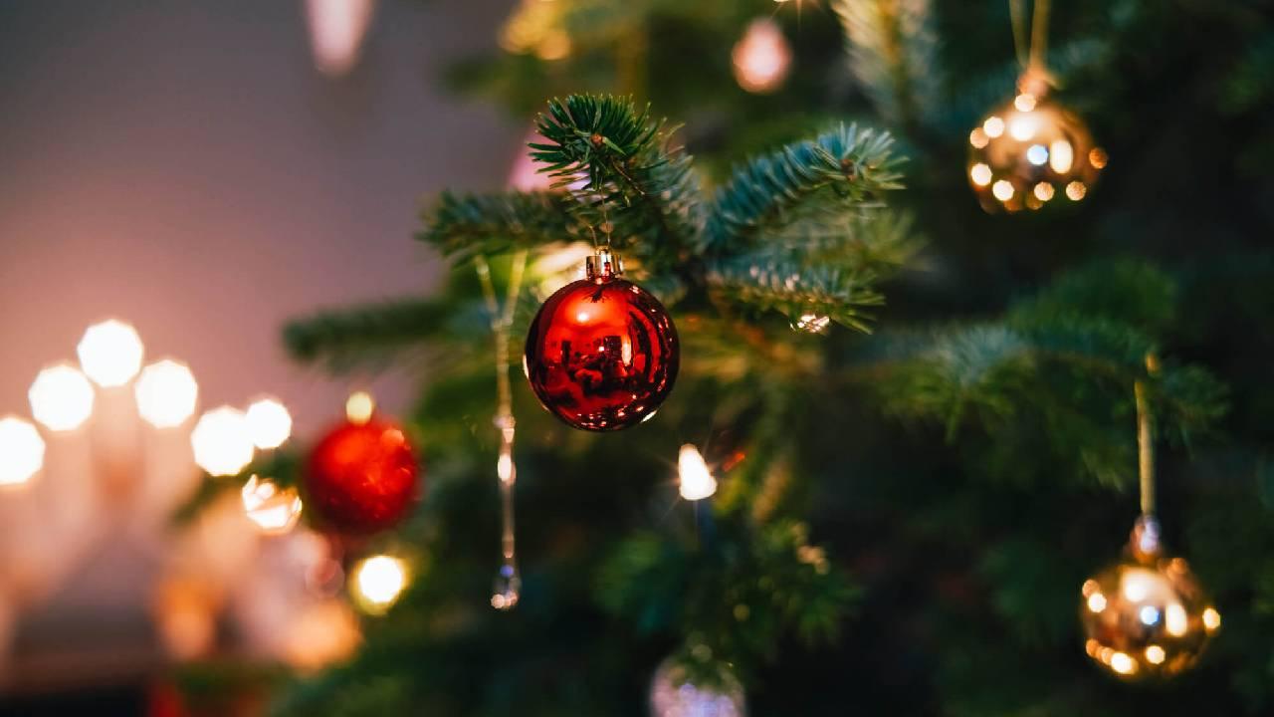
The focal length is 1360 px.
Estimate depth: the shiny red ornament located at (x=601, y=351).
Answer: Around 52.1 centimetres.
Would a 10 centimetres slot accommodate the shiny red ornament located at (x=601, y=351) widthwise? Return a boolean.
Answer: True
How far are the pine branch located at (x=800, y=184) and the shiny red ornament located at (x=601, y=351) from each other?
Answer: Around 10.6 centimetres.
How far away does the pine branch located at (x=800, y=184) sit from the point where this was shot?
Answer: Around 54.4 centimetres.
